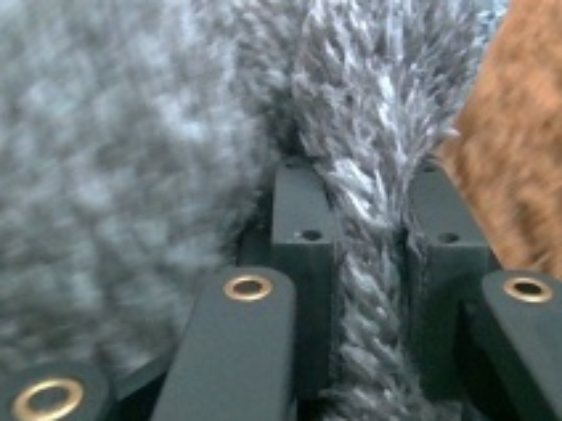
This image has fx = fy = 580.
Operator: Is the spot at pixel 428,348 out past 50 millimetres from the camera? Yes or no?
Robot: yes
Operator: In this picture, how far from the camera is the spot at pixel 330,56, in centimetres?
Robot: around 9.9 centimetres
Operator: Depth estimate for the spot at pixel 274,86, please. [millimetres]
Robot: around 114 millimetres
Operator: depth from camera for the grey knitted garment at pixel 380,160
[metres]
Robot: around 0.102 metres
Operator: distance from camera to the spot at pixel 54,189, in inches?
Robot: around 3.6 inches
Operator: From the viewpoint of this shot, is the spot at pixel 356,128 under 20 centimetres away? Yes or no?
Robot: yes
